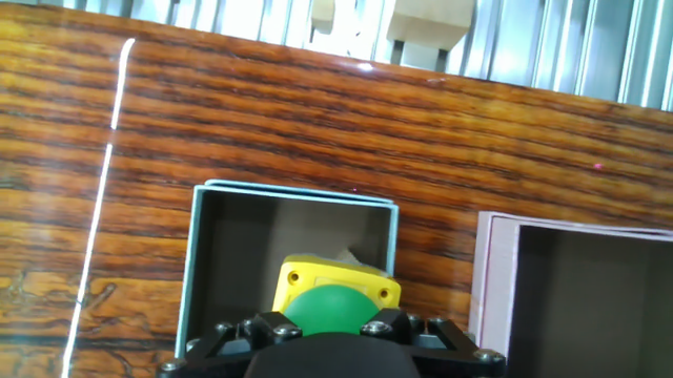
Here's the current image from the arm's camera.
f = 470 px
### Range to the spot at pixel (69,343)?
15.9 inches

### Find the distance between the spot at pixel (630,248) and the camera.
15.8 inches

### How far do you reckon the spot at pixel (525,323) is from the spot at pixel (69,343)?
15.1 inches

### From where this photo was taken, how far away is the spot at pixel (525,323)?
15.8 inches

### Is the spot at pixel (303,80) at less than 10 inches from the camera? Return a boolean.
false

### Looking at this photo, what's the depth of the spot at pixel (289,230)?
15.7 inches

